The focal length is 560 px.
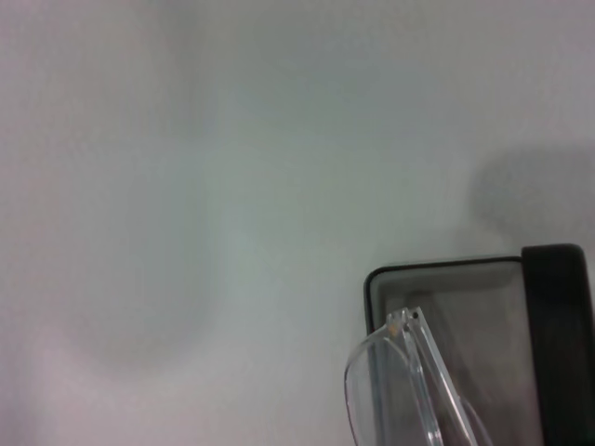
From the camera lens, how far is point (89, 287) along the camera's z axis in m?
0.245

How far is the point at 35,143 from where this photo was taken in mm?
254

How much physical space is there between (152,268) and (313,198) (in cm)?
7.7

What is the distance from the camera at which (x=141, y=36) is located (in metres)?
0.261

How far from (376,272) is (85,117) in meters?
0.147

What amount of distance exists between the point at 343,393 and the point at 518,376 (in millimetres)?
71

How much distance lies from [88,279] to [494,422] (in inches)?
7.08

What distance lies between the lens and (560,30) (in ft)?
0.839

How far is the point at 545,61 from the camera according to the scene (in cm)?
25.3

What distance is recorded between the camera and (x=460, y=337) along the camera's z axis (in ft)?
0.767

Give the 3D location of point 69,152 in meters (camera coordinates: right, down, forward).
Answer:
(-0.105, -0.032, 0.254)

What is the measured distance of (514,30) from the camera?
0.839ft

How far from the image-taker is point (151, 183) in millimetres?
251

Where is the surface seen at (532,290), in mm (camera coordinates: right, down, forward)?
(67, 19, 165)

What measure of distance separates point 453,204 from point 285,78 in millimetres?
94

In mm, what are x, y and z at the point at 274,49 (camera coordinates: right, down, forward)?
(-13, -80, 259)

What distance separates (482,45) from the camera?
0.836 feet

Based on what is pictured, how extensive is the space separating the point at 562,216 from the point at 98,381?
0.210 meters
